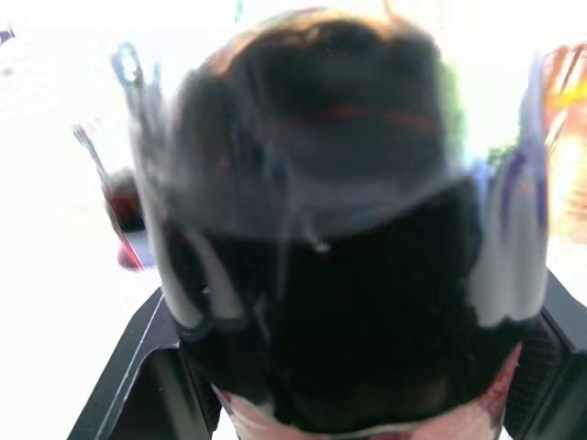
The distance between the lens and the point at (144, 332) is 64 millimeters.
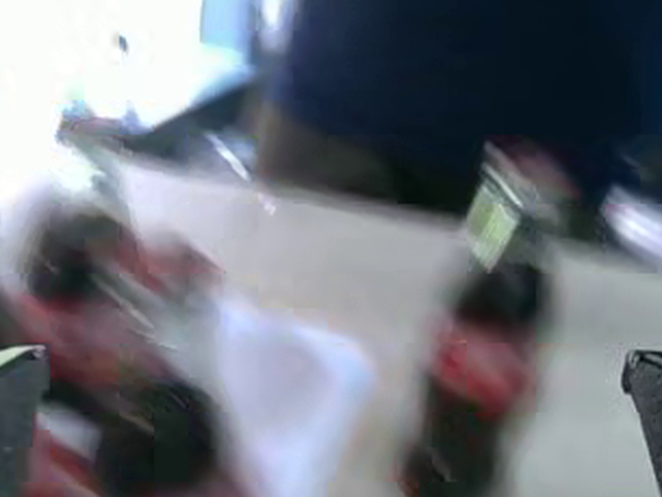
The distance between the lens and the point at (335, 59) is 873 millimeters.
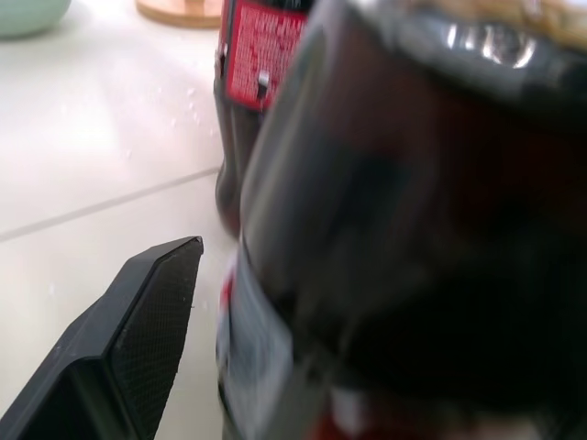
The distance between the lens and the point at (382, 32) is 71 millimeters.
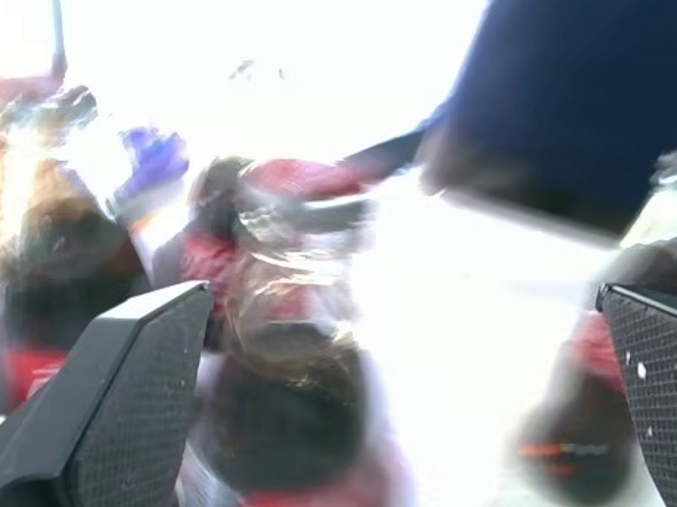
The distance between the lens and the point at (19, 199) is 179 millimeters.
